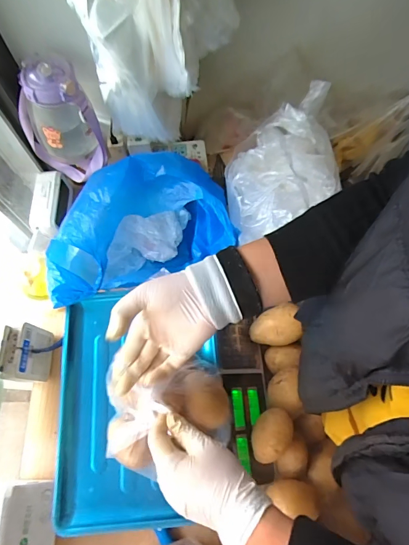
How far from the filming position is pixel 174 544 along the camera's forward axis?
509 mm

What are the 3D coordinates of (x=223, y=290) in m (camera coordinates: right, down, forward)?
(0.019, 0.018, 0.351)

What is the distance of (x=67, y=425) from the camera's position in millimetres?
534

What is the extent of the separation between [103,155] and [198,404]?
490 millimetres

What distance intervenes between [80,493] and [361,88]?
112.5 centimetres

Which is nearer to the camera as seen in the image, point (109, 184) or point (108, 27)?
point (108, 27)

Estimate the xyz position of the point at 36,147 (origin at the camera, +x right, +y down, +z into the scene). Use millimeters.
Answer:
(-332, -245, 694)

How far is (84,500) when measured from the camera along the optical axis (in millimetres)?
489

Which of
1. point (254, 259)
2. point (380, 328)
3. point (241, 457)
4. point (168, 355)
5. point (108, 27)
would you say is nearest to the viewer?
point (380, 328)

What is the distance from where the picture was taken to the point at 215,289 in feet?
1.15

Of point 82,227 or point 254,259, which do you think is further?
point 82,227

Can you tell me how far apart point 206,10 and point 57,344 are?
573 mm

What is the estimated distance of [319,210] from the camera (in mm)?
389

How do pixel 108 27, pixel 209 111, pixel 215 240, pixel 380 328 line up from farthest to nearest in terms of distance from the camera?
1. pixel 209 111
2. pixel 215 240
3. pixel 108 27
4. pixel 380 328

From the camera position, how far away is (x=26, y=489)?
1.812 feet

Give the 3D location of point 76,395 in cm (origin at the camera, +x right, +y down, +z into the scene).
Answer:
(-20.1, 19.2, 55.2)

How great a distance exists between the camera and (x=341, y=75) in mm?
914

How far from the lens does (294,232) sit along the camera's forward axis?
38.4 cm

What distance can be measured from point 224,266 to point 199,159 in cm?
50.7

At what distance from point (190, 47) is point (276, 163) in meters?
0.23

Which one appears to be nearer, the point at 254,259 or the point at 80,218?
the point at 254,259

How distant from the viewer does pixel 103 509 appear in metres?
0.48
